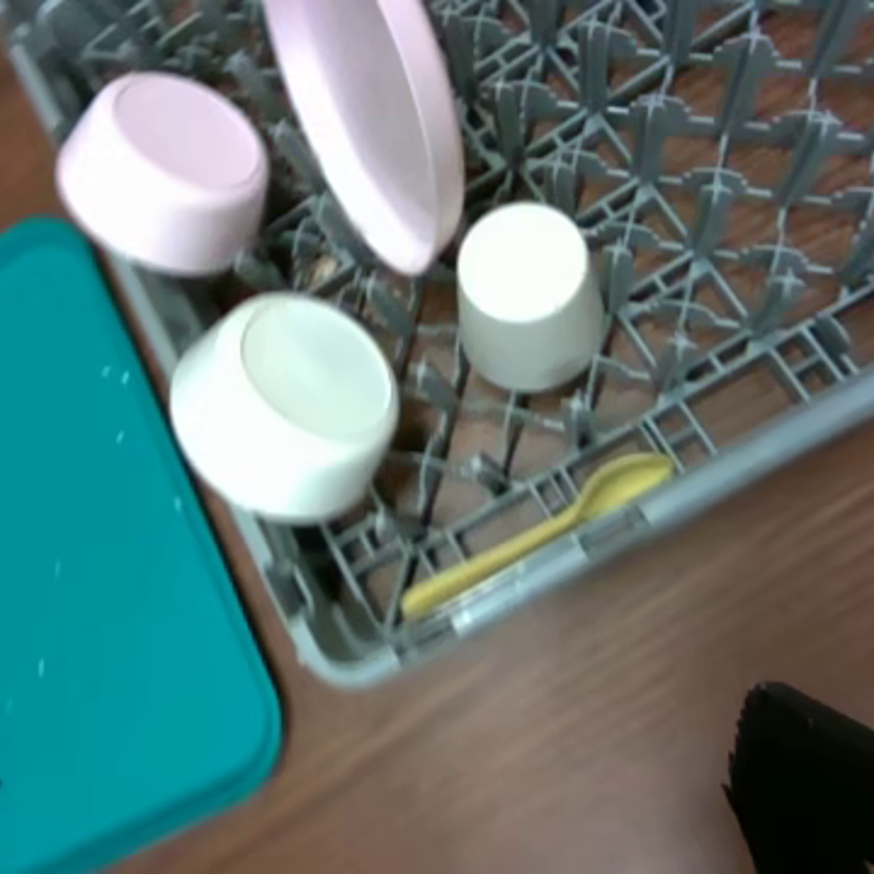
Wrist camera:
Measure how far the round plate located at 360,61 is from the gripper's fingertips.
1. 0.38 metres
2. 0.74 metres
1. 0.38 metres
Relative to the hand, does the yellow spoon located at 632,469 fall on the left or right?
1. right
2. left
1. right
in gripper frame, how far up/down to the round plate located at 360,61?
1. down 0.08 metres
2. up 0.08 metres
2. up 0.08 metres
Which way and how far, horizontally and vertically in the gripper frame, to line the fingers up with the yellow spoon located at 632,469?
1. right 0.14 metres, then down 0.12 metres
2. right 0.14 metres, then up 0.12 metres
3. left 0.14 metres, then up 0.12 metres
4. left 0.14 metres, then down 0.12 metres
1. right 0.14 metres, then down 0.12 metres
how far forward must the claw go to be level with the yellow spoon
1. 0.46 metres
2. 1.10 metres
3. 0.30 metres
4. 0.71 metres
3. 0.30 metres
